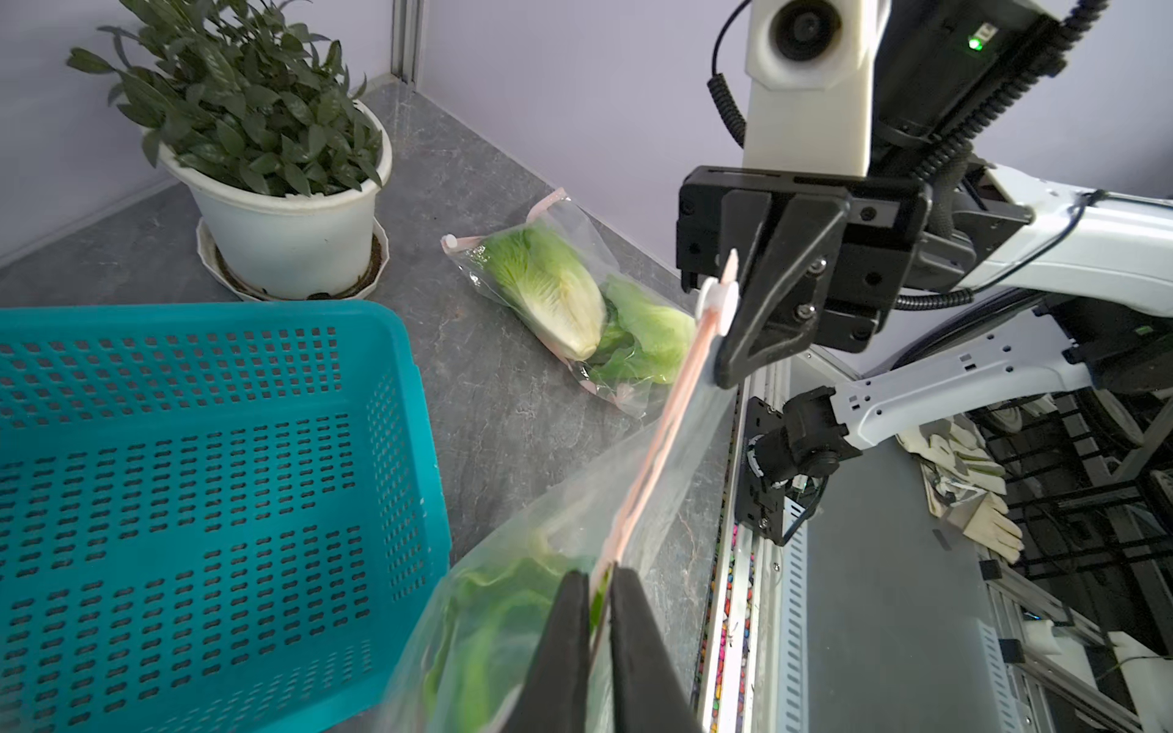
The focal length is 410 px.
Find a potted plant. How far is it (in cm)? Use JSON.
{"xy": [246, 113], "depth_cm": 30.0}
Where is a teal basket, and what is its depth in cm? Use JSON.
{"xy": [226, 543], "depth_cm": 31.5}
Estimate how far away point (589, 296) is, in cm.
49.2
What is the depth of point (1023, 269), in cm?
24.9
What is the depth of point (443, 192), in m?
0.591
